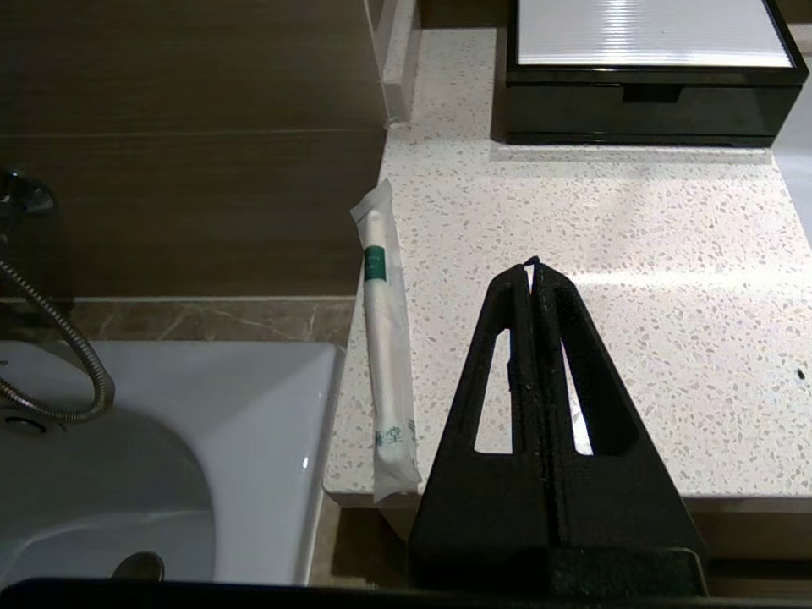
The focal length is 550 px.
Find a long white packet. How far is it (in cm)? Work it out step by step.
Location: (372, 214)
Edge pixels: (367, 341), (408, 338)
Size in the image = √((408 − 367)² + (341 − 338)²) = 41 px
Real size ≈ 2.6 cm
Distance from the camera = focal length × real size ÷ size in the image = 550 × 2.6 ÷ 41 = 34.9 cm
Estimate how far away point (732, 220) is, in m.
0.40
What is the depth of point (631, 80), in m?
0.40
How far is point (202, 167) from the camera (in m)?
0.51
